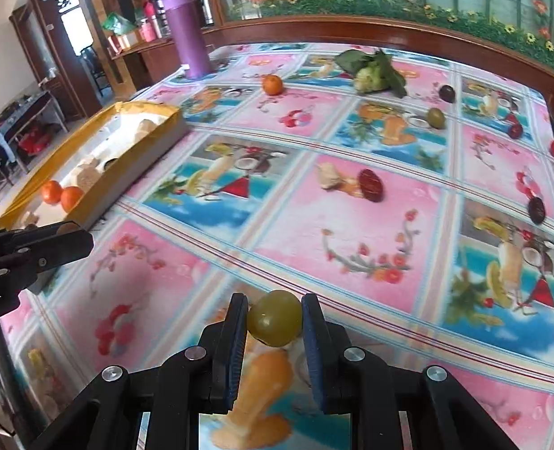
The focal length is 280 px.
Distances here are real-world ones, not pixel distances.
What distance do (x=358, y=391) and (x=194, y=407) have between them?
45mm

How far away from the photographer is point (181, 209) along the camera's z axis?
0.249 m

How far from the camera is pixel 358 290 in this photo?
0.173 m

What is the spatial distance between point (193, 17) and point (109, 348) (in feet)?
1.888

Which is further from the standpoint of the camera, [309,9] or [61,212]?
[309,9]

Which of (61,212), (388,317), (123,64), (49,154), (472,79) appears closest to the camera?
(388,317)

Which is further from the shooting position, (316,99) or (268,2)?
(268,2)

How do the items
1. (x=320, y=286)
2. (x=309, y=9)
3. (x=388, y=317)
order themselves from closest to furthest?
1. (x=388, y=317)
2. (x=320, y=286)
3. (x=309, y=9)

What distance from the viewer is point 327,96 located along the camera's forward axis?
35.5cm

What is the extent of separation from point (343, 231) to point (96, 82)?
4.885 meters

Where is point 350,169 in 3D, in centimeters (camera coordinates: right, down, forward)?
(6.9, -5.2, 24.7)

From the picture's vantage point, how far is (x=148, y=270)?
20.8 cm

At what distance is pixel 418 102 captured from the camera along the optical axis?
0.322m

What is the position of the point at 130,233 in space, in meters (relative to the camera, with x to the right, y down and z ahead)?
(-0.142, 0.008, 0.239)

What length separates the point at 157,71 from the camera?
1.486m

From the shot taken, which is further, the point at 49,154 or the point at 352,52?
the point at 49,154

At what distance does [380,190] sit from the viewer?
8.24 inches

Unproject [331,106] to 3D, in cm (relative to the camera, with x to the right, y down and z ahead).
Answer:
(7.2, -15.5, 33.2)

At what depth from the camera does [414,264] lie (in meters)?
0.176

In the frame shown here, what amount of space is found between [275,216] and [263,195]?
0.027 m

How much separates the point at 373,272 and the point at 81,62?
423.8 centimetres

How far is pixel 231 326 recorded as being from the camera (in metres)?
0.093
